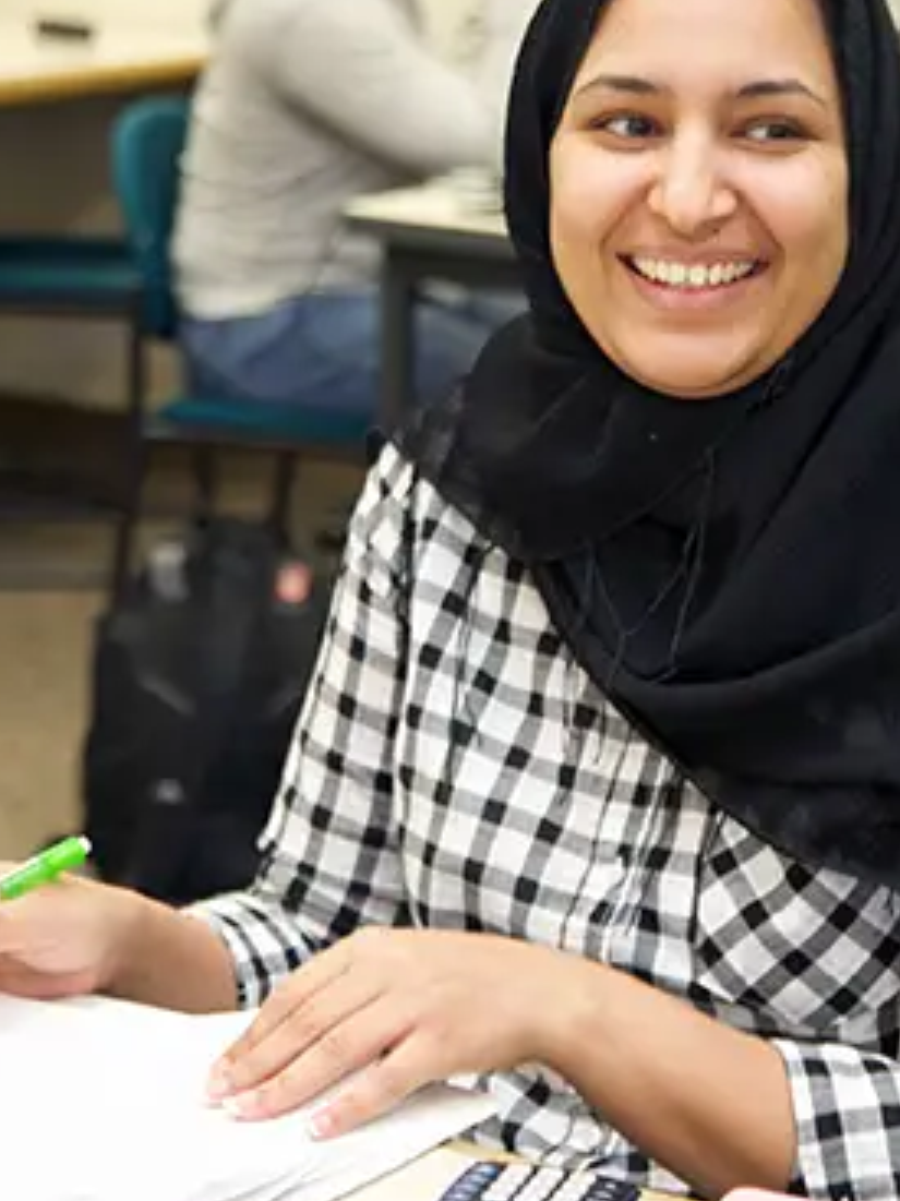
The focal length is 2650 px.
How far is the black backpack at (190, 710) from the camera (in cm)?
261.5
